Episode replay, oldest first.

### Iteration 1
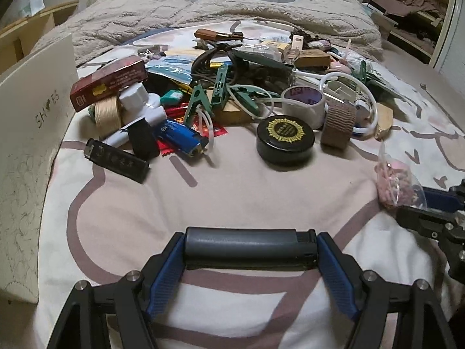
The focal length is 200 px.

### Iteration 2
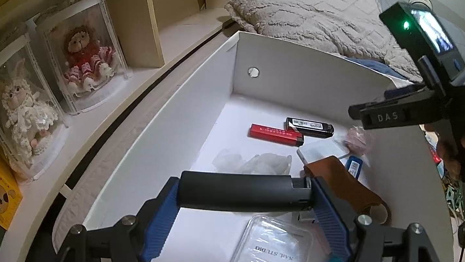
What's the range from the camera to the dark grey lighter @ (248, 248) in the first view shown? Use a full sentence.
The dark grey lighter @ (248, 248) in the first view shown is at a depth of 103 mm.
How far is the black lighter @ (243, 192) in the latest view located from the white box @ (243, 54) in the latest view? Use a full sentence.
The estimated distance from the white box @ (243, 54) in the latest view to the black lighter @ (243, 192) in the latest view is 247 mm.
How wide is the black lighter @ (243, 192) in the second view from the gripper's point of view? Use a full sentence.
The black lighter @ (243, 192) in the second view is roughly 21 mm across.
